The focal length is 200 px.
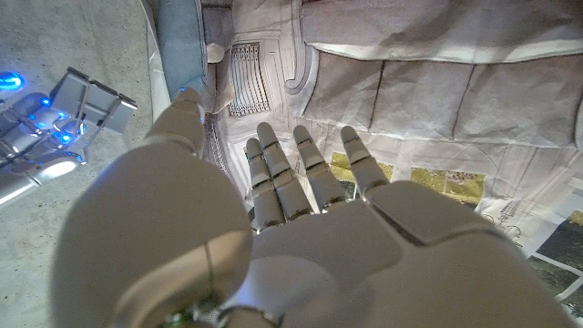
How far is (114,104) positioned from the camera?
192 mm

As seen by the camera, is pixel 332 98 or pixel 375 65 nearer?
pixel 375 65

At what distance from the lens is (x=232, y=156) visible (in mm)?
757

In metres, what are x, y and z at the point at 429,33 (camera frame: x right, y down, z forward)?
(0.279, -0.245, 0.397)

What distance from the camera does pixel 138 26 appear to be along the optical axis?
25.49 inches

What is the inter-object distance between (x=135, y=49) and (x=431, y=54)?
83.3cm

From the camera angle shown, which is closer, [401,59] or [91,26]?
[401,59]

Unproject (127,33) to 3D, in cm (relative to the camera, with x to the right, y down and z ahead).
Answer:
(-49.4, -38.6, 62.6)

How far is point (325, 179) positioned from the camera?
12.4 centimetres

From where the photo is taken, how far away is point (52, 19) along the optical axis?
484 millimetres

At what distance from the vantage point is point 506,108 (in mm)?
410

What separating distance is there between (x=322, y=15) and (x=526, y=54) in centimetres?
38.0

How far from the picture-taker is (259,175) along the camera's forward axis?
5.46 inches

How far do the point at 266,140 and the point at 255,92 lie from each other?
1.575 ft

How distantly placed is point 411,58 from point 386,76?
5.2cm

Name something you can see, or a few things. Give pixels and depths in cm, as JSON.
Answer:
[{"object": "clamp", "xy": [91, 98], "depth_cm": 18.3}]

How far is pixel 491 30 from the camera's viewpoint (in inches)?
14.64

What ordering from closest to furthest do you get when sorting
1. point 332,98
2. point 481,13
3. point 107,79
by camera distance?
point 481,13, point 332,98, point 107,79
